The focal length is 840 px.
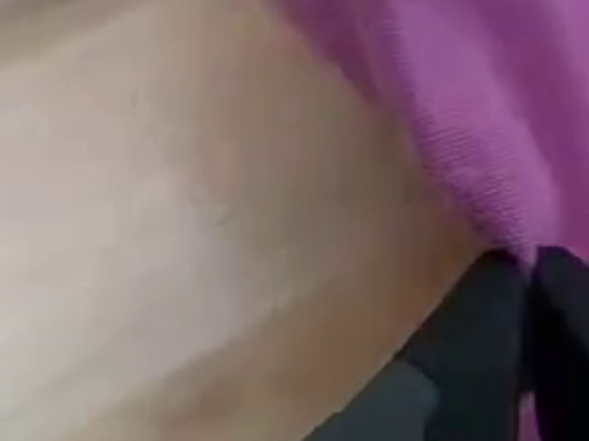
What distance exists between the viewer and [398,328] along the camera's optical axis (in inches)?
8.40

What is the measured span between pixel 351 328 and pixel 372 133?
0.050m

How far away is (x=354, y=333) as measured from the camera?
21.2cm

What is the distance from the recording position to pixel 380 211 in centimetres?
21.7

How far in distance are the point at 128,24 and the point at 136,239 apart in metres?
0.053

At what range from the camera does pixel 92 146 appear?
210 mm

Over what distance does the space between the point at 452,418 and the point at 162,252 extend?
0.497ft

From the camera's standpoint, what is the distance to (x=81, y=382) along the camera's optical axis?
0.202 meters

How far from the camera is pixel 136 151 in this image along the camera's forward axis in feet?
0.692

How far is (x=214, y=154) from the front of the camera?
0.213 metres

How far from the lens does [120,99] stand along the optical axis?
0.696ft

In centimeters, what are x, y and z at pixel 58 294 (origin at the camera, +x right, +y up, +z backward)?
(-5.2, -1.6, -20.4)

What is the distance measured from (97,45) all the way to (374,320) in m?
0.096

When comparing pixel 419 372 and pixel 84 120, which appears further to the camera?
pixel 84 120

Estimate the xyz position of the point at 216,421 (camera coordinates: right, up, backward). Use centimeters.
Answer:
(-1.7, -4.6, -20.5)

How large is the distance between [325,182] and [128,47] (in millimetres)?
59

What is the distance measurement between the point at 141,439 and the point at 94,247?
0.044 meters

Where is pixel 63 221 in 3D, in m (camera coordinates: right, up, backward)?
(-0.052, 0.000, -0.206)

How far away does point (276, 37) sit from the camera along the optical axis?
22.0 cm
